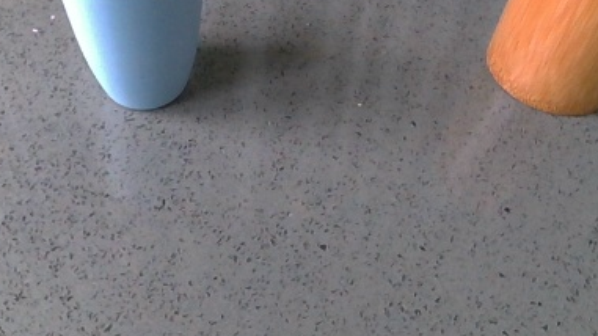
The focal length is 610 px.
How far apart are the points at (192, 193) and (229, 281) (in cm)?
5.5
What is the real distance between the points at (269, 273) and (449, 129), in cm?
15.1
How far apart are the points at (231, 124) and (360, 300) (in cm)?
12.5
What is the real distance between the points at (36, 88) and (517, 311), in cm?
30.0
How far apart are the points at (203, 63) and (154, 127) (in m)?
0.060
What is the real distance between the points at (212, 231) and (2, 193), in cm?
12.1
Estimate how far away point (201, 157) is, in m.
0.358
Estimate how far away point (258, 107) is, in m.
0.383
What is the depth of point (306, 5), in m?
0.443
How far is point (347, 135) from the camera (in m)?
0.369
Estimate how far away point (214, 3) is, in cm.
43.9
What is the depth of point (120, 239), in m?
0.328
